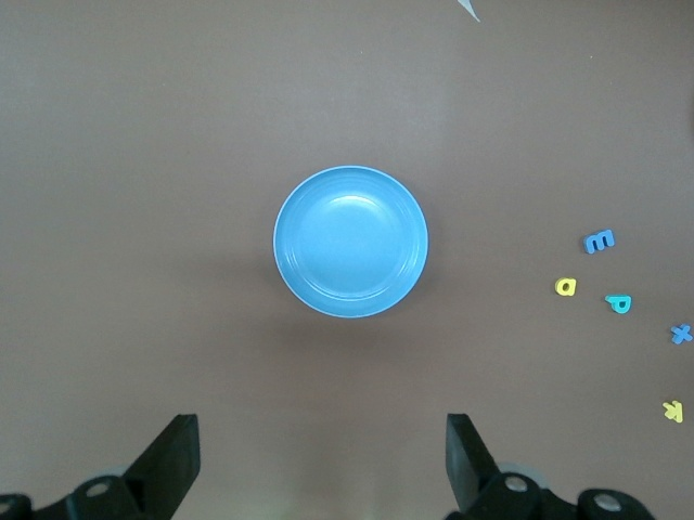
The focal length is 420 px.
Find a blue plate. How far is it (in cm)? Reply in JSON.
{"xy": [350, 228], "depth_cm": 54.8}
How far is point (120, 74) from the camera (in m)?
0.52
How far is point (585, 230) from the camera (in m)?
0.56
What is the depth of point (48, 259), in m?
0.56
